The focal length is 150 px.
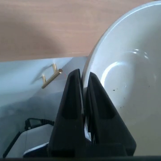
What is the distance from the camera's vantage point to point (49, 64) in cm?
32.5

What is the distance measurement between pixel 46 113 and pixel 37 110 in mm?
63

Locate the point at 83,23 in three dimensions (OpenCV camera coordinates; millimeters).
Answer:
(6, -108, 281)

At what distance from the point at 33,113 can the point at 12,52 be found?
0.84 m

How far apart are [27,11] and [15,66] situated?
0.352 ft

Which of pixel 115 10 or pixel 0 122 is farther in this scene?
pixel 0 122

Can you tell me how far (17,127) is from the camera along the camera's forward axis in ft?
2.89

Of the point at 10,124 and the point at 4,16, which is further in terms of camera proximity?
the point at 10,124

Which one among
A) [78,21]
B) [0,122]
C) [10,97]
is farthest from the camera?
[0,122]

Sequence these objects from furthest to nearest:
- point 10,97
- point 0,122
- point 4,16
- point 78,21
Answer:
point 0,122 → point 10,97 → point 78,21 → point 4,16

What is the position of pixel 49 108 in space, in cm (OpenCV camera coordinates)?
(-22.0, 20.3, 103.2)

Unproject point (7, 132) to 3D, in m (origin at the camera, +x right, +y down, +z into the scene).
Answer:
(-0.437, 0.311, 0.846)

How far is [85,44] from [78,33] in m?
0.02

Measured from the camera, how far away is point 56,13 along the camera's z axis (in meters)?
0.25

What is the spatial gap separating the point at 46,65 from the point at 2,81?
0.13 m

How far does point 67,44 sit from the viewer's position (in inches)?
9.72

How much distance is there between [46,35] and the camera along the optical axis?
227 millimetres

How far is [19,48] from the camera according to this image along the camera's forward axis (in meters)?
0.20

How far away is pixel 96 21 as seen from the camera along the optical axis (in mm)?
305

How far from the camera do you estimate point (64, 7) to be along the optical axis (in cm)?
26.8

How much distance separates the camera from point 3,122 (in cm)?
84.5

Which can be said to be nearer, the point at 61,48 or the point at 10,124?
the point at 61,48

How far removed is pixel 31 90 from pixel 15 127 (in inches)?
18.93
